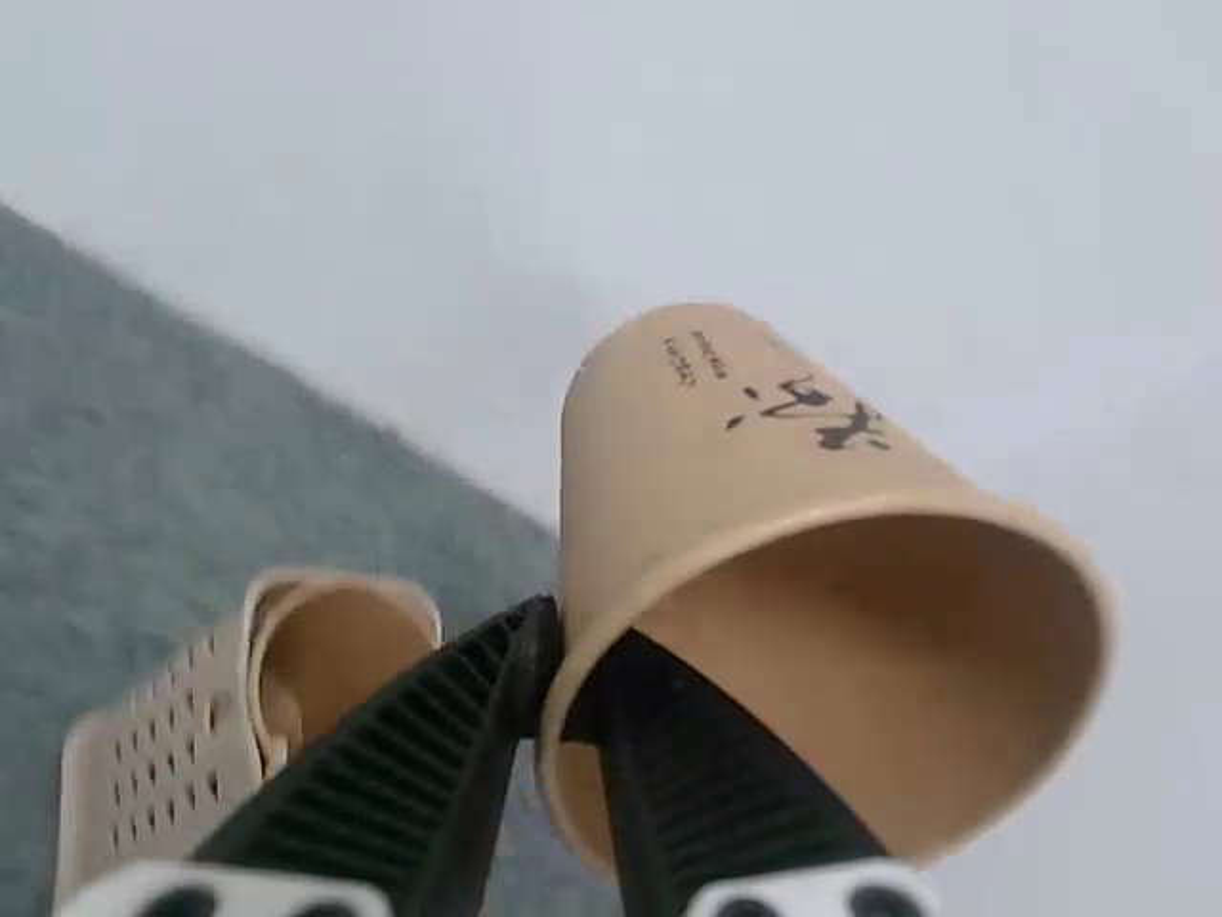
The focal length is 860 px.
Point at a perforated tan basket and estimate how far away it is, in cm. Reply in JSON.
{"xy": [163, 763], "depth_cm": 28.7}
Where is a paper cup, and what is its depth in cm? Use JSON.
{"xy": [902, 658], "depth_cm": 15.9}
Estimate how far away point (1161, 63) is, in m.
0.430
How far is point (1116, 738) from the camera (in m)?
0.479
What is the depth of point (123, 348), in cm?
45.1
